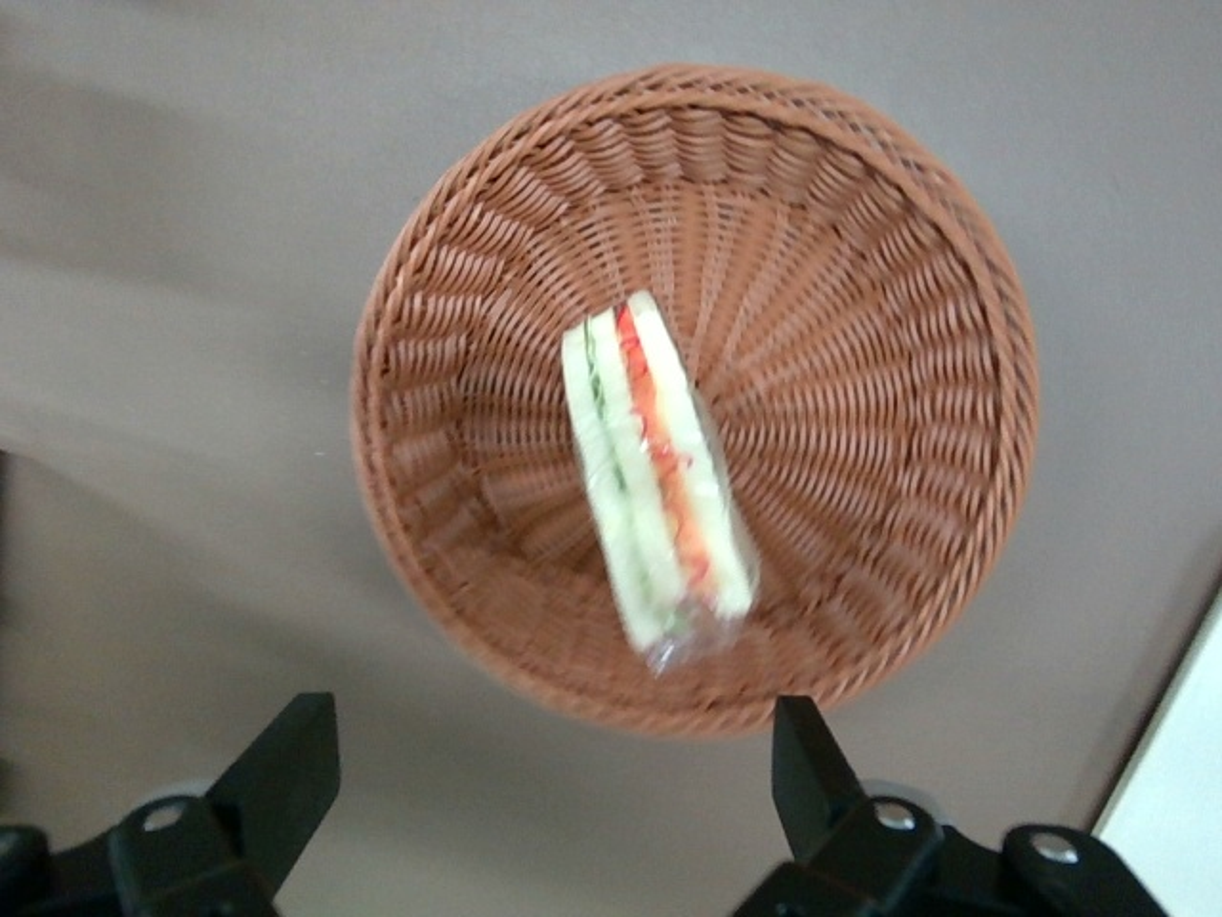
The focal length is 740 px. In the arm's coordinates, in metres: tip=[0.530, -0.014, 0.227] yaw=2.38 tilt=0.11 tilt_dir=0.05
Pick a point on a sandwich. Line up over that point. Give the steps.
Sandwich: at (659, 488)
Spot straight below the gripper: (605, 528)
Offset right in the picture ≈ 0.020 m
Offset up in the picture ≈ 0.016 m
Picture right, in the arm's axes = (cos(yaw), sin(yaw)) = (cos(2.38), sin(2.38)) = (-0.724, 0.690)
Picture up, in the arm's axes = (-sin(yaw), cos(yaw)) = (-0.690, -0.724)
Move = offset right * picture right + offset up * picture up = 0.020 * (-0.724, 0.690) + 0.016 * (-0.690, -0.724) = (-0.026, 0.002) m
Target = tip + move = (0.530, -0.014) + (-0.026, 0.002) = (0.504, -0.012) m
Distance to move = sqrt((-0.026)^2 + 0.002^2) = 0.026 m
Already lined up (within 0.02 m)? 0.026 >= 0.02, so no
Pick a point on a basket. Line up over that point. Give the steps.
Basket: at (898, 308)
Spot straight below the gripper: (605, 528)
Offset right in the picture ≈ 0.128 m
Offset up in the picture ≈ 0.079 m
Picture right, in the arm's axes = (cos(yaw), sin(yaw)) = (cos(2.38), sin(2.38)) = (-0.724, 0.690)
Picture up, in the arm's axes = (-sin(yaw), cos(yaw)) = (-0.690, -0.724)
Move = offset right * picture right + offset up * picture up = 0.128 * (-0.724, 0.690) + 0.079 * (-0.690, -0.724) = (-0.147, 0.031) m
Target = tip + move = (0.530, -0.014) + (-0.147, 0.031) = (0.383, 0.017) m
Distance to move = sqrt((-0.147)^2 + 0.031^2) = 0.150 m
Already lined up (within 0.02 m)? 0.150 >= 0.02, so no
